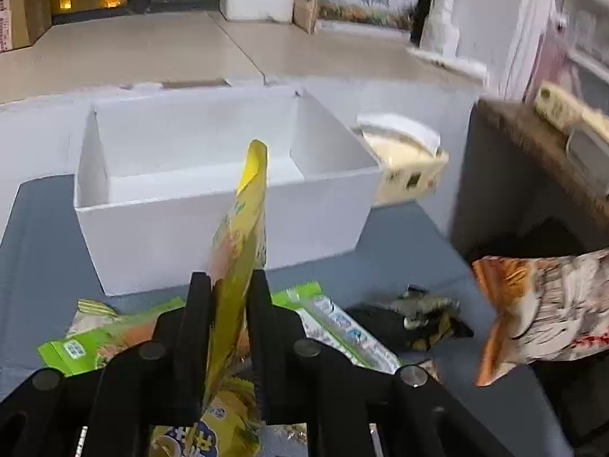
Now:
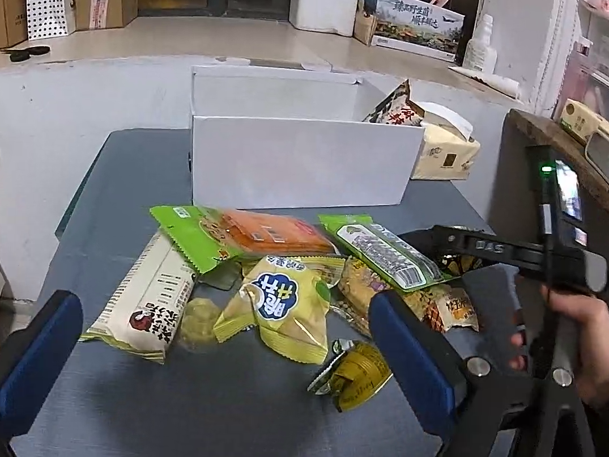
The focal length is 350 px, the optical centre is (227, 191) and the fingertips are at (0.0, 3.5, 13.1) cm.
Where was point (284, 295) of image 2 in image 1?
[203, 445]
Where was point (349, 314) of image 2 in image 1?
[290, 430]
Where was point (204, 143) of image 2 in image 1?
[96, 235]
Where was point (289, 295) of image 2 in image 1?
[209, 447]
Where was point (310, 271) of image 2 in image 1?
[232, 414]
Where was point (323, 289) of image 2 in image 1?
[248, 434]
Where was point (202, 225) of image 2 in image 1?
[101, 362]
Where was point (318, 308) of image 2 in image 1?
[244, 455]
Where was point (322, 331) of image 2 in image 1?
out of view
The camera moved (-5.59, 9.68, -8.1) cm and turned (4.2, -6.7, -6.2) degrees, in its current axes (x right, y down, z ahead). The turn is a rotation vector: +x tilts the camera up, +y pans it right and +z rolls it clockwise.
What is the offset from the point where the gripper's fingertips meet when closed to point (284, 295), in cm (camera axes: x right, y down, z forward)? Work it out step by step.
Match in image 1: (203, 445)
Lens distortion: too large to triangulate
Estimated depth ≈ 24.9 cm
Right of the camera ≈ 4.2 cm
Down from the camera ≈ 7.7 cm
Offset = (right, down, depth) − fingertips = (4.2, 7.7, 24.9) − (0.0, 3.5, 13.1) = (4.2, 4.2, 11.8) cm
Between the fingers? no
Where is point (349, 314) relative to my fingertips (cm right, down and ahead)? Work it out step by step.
Match in image 1: (290, 430)
Lens distortion: too large to triangulate
Estimated depth ≈ 28.4 cm
Right of the camera ≈ 10.8 cm
Down from the camera ≈ 10.9 cm
Offset = (right, down, depth) − fingertips = (10.8, 10.9, 28.4) − (0.0, 3.5, 13.1) = (10.8, 7.4, 15.3) cm
Between the fingers? no
